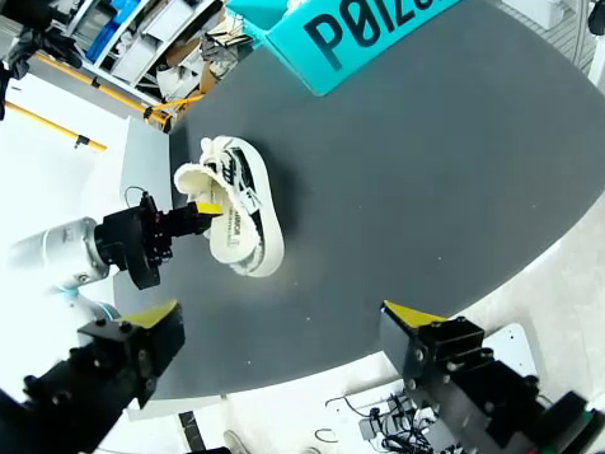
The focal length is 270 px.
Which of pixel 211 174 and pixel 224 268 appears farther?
pixel 224 268

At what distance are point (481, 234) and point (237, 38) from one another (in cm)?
183.7

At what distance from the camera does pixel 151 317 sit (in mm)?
86

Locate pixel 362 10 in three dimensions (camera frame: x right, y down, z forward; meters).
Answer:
(0.095, -0.310, 0.288)

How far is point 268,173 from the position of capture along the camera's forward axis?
42.8cm

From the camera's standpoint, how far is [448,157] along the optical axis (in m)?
0.29

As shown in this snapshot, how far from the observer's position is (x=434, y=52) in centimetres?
31.7

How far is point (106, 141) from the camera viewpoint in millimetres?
1692

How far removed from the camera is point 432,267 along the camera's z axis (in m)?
0.27

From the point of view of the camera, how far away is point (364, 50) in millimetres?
351

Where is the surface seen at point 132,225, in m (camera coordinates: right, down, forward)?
(-0.221, 0.001, 0.300)

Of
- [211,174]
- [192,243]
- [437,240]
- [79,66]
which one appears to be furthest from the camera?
[79,66]

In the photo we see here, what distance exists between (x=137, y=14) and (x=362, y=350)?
105.85 inches

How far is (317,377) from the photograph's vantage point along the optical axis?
106.6 cm

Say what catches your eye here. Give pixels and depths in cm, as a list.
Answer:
- shoe (238, 216): 36.3 cm

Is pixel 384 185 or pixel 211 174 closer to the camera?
pixel 384 185

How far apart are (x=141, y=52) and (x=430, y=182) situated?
236.3 centimetres

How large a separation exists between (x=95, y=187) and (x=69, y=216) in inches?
43.83
